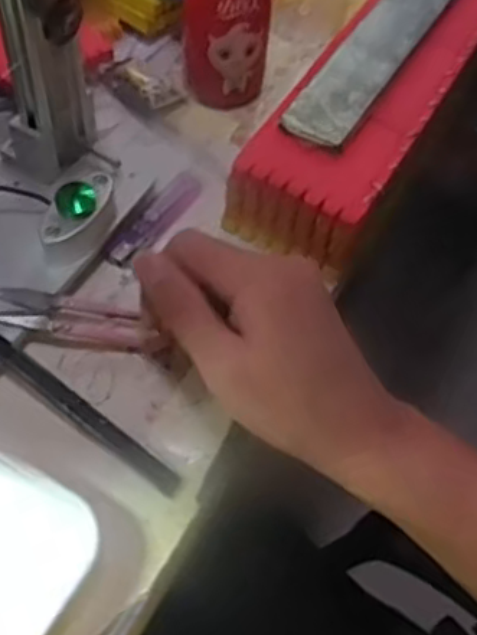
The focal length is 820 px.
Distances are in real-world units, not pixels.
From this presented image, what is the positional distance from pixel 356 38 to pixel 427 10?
0.063 meters

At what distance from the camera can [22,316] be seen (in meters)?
0.448

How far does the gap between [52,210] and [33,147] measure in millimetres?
50

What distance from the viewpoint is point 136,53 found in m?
0.602

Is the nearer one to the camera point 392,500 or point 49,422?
point 392,500

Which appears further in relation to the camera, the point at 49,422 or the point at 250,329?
the point at 49,422

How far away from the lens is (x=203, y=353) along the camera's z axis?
15.68 inches

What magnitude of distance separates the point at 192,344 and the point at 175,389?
0.202ft

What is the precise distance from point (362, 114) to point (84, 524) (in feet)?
0.909

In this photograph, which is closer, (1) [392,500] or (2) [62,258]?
(1) [392,500]

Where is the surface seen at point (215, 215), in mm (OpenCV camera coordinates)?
(-15, -66, 517)

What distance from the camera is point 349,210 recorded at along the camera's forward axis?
0.453 m

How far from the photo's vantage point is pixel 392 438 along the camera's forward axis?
39.8cm

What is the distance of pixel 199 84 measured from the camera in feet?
1.846

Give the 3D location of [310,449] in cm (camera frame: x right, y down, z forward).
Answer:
(3.3, 6.0, 39.7)

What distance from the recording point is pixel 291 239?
1.593 feet

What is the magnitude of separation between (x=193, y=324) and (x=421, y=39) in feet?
0.865

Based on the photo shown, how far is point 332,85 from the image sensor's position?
0.489m

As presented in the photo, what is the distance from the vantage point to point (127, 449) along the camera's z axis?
0.436 m

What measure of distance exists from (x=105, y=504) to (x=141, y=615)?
0.178ft

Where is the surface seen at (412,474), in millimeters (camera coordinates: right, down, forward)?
(80, 71, 396)
